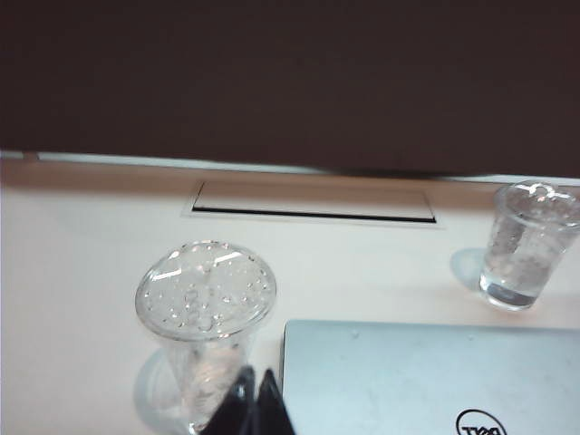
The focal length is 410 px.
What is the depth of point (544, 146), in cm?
70.2
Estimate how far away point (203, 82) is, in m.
0.65
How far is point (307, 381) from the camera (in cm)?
36.7
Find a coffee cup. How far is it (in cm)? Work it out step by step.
Position in the image: (206, 313)
Opposite edges: (138, 288), (246, 357)
Size in the image = sqrt((246 - 138)^2 + (357 - 288)^2) = 128 px
Actual size ≈ 8.5 cm
Depth = focal length * actual size / size in the image = 410 * 8.5 / 128 = 27.2 cm
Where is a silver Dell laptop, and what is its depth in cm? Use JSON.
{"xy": [426, 381], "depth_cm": 37.3}
